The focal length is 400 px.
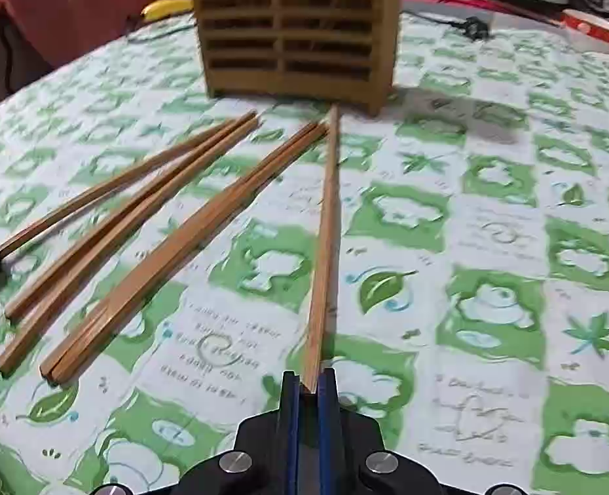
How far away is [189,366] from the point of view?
0.14m

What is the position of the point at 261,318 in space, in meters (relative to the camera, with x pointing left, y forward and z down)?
(0.016, 0.149, 0.026)

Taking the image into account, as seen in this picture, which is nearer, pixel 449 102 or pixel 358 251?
pixel 358 251

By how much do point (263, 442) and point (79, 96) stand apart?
1.364ft

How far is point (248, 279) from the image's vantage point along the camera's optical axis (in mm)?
164

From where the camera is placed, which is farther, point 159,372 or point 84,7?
point 84,7

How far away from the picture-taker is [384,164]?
0.22 m

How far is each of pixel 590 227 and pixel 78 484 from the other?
0.825ft

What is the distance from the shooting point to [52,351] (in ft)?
0.46

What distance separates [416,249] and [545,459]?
3.97 inches

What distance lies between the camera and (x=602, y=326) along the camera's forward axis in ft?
0.43

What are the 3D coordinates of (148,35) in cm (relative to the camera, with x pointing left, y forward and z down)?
(25.0, 55.3, -34.6)

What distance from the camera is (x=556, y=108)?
0.28m

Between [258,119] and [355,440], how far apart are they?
0.23 metres

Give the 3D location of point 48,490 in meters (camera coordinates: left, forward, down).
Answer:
(0.087, 0.096, 0.079)

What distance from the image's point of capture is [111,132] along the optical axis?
0.918ft

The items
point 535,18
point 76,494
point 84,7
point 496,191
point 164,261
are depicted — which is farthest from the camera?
point 84,7

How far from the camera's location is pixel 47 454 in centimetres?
10.7

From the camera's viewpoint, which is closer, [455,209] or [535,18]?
[455,209]

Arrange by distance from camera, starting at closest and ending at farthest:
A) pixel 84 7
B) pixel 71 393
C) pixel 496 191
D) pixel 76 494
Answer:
pixel 76 494
pixel 71 393
pixel 496 191
pixel 84 7

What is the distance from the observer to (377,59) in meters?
0.24

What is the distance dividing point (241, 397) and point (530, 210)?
0.16m

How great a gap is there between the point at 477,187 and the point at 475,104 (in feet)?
0.38
